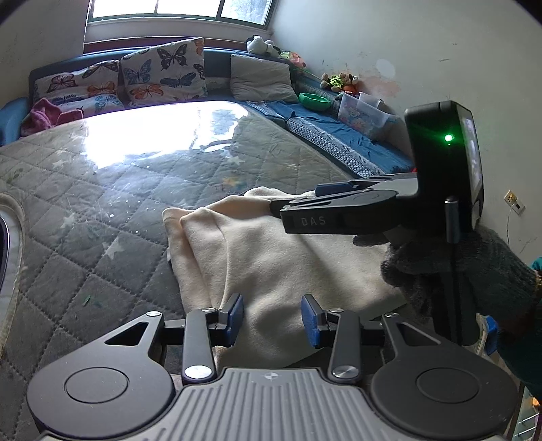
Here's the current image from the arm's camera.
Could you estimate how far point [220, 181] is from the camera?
28.9 centimeters
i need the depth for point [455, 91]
119.8 centimeters
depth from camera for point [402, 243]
15.8 centimeters
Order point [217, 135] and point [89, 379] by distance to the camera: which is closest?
point [89, 379]
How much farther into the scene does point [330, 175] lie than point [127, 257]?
18.5 centimeters
